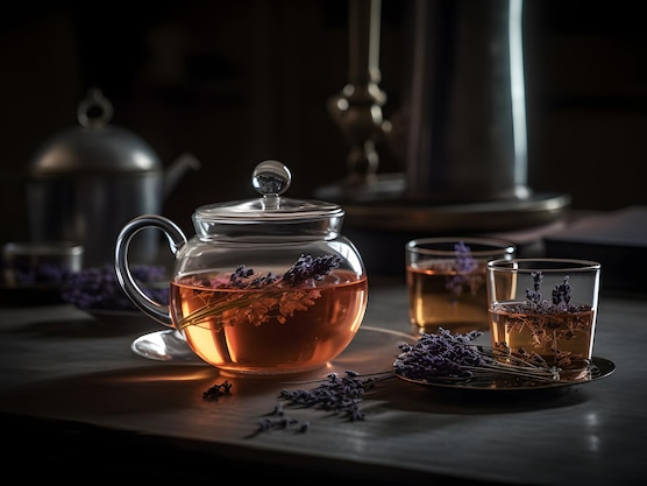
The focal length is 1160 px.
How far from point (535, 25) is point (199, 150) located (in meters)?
0.80

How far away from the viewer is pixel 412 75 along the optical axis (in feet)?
4.91

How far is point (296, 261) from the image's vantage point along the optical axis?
86cm

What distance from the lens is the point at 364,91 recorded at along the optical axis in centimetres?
164

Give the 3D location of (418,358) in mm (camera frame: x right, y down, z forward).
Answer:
(68, 82, 827)

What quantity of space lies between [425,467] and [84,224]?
38.2 inches

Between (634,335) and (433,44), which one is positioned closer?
(634,335)

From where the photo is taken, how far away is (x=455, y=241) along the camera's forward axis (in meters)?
1.08

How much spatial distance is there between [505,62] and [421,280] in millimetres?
491

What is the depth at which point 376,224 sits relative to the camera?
146cm

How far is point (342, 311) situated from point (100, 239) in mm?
751

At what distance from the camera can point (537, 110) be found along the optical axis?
2354 millimetres

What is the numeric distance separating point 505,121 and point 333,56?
106 cm

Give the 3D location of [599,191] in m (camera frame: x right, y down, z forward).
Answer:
(0.56, -0.10, 2.34)

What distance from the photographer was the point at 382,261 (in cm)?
147

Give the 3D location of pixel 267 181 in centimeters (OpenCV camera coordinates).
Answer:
(-4, -5, 88)

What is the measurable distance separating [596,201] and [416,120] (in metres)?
0.98

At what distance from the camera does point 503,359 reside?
2.80 ft

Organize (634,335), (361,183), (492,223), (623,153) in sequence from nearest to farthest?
1. (634,335)
2. (492,223)
3. (361,183)
4. (623,153)

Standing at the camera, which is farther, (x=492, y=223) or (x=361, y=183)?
(x=361, y=183)

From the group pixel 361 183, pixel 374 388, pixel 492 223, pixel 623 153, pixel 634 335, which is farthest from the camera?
pixel 623 153

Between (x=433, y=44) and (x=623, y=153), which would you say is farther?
(x=623, y=153)

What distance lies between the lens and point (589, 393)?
83 cm
